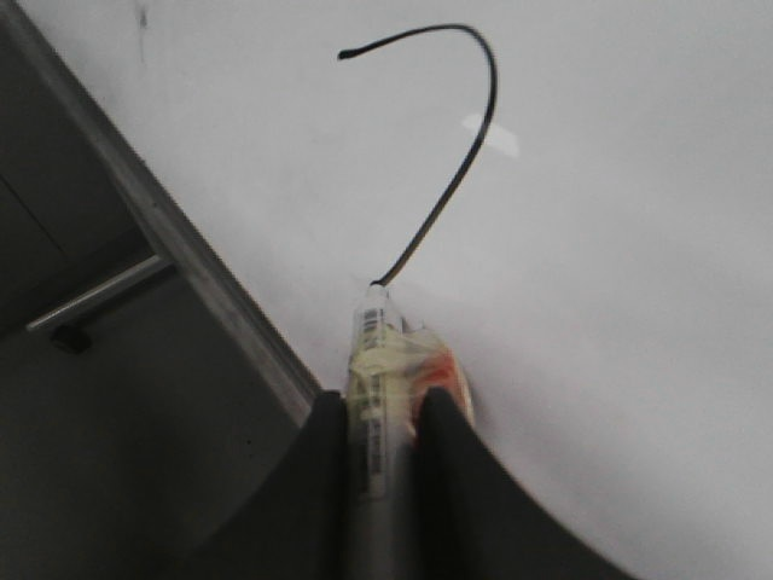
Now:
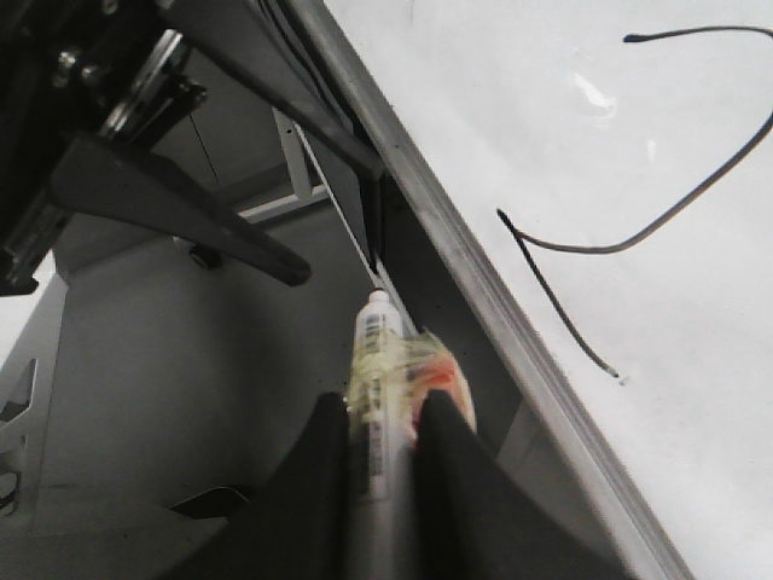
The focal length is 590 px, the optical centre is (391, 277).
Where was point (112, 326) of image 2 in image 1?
out of view
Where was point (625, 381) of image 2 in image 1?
hidden
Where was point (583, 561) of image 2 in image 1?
on the gripper
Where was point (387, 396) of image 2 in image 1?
moved
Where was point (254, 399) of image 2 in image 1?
[151, 483]
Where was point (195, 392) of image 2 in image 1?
[82, 492]
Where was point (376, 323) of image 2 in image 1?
moved
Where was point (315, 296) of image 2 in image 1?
[201, 357]
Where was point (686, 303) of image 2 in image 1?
[450, 334]
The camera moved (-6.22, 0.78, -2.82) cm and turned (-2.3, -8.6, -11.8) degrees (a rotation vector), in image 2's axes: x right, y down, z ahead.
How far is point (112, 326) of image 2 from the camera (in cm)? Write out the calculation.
Match in image 1: out of view, so can't triangulate
Depth ≈ 135.0 cm
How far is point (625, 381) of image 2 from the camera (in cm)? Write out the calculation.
Match in image 1: hidden, so can't triangulate
Depth ≈ 22.6 cm
